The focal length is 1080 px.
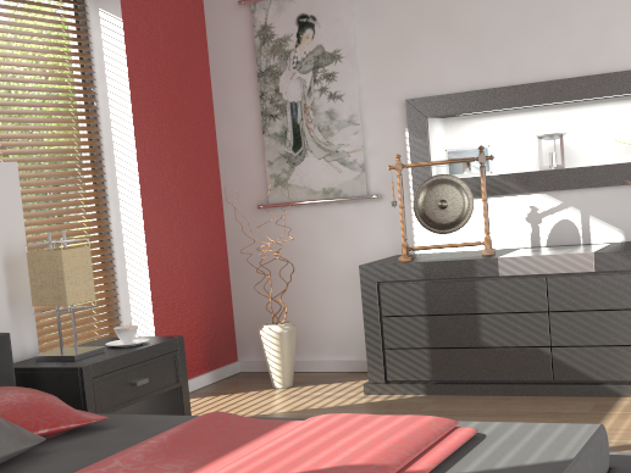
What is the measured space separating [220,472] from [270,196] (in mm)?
3419

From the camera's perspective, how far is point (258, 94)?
19.0 feet

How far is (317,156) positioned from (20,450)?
120 inches

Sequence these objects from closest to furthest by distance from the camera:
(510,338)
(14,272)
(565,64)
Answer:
1. (14,272)
2. (510,338)
3. (565,64)

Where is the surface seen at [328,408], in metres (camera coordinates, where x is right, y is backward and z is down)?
(0.06, -4.80, 0.77)

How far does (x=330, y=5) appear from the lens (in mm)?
5574

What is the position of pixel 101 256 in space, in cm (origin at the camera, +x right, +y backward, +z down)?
(-104, -522, 10)

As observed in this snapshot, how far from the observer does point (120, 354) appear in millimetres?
4088

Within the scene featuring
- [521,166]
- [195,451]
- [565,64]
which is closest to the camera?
[195,451]

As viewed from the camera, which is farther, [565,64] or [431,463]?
[565,64]

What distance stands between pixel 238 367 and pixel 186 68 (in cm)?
164

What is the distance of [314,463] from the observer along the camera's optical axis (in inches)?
97.4

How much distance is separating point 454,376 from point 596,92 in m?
1.45

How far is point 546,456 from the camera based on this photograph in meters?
2.58

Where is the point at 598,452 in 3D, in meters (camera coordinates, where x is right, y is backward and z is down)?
(0.71, -2.74, 0.54)

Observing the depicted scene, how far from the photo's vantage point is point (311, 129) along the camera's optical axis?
223 inches

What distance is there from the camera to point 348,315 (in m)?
5.69

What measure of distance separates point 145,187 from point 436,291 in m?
1.50

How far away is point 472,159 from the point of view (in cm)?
504

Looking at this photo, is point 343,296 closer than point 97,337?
No

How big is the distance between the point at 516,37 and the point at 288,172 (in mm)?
1342

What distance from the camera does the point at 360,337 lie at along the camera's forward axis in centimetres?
567

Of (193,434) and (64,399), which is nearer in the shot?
(193,434)
